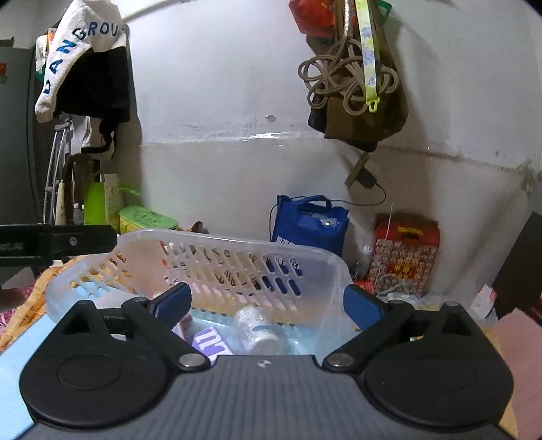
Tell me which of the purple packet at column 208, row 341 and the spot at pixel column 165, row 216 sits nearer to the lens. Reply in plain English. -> Of the purple packet at column 208, row 341 and the spot at pixel column 165, row 216, the camera is closer to the purple packet at column 208, row 341.
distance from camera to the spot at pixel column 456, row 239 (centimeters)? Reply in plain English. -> From where the picture was taken, the spot at pixel column 456, row 239 is about 80.6 centimeters away.
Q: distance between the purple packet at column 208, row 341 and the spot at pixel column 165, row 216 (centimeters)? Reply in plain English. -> The distance separating the purple packet at column 208, row 341 and the spot at pixel column 165, row 216 is roughly 96.0 centimeters.
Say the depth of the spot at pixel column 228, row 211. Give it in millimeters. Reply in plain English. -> The spot at pixel column 228, row 211 appears at a camera distance of 1029 millimeters.
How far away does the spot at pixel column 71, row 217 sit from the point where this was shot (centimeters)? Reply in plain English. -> The depth of the spot at pixel column 71, row 217 is 120.8 centimeters.
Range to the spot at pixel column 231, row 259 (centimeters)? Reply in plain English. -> In this image, the depth of the spot at pixel column 231, row 259 is roughly 30.4 centimeters.
